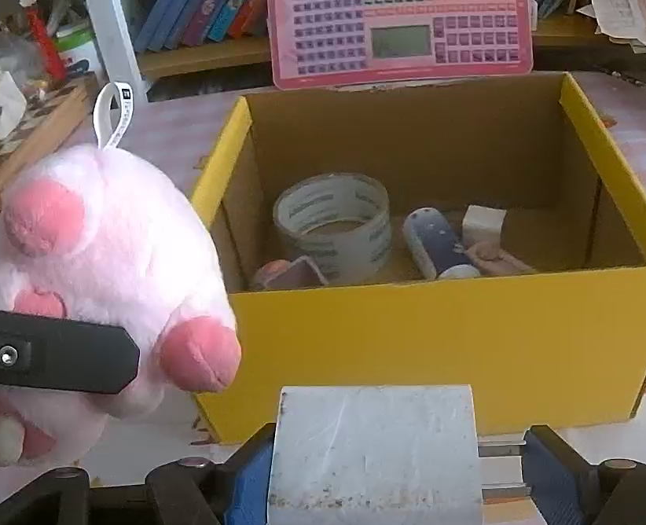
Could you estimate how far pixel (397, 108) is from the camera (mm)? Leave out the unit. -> 407
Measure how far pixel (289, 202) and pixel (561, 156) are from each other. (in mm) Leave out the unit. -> 206
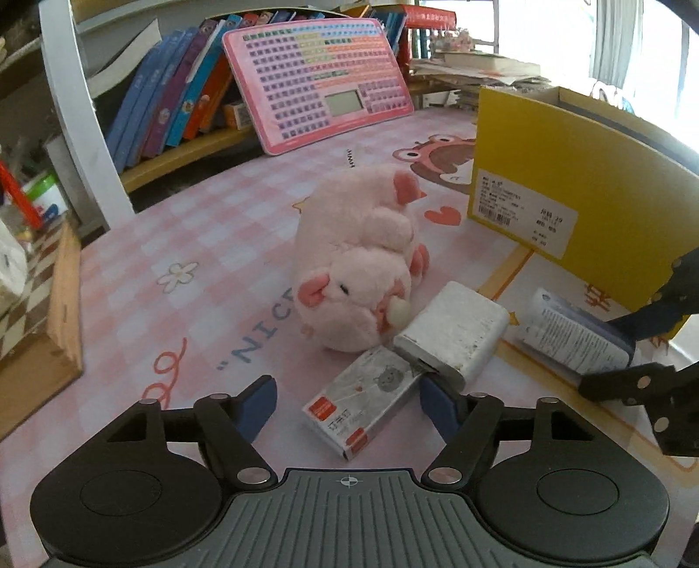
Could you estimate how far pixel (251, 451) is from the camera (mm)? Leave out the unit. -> 69
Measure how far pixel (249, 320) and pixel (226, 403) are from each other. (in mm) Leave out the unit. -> 113
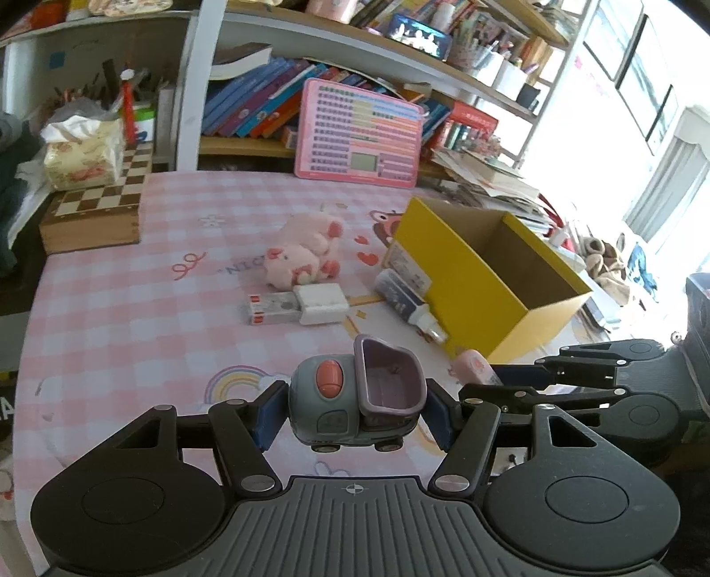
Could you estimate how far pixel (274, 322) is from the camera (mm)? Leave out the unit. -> 341
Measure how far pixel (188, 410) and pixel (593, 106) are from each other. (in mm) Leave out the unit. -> 2138
